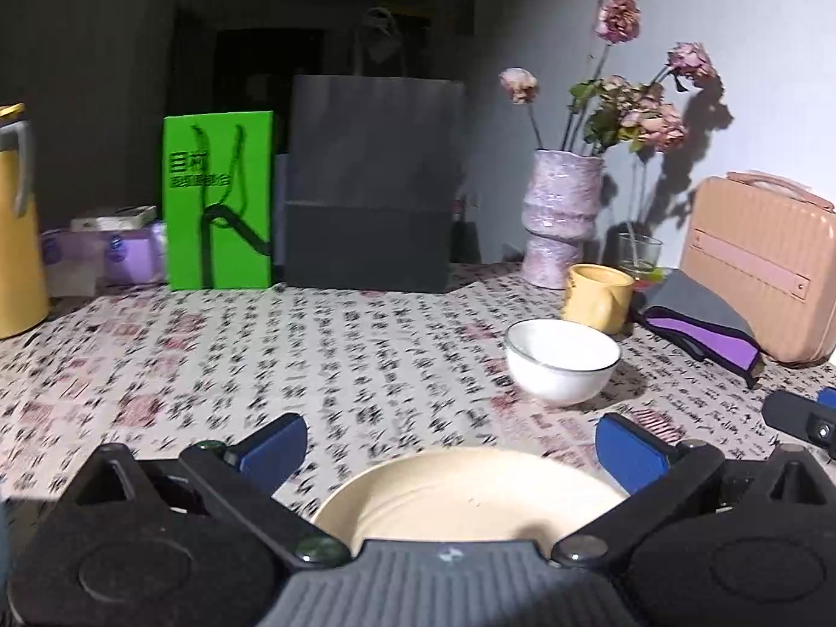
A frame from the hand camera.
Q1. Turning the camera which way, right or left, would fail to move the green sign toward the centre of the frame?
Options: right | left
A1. right

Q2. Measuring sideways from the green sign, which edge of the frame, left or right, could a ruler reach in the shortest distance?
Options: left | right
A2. left

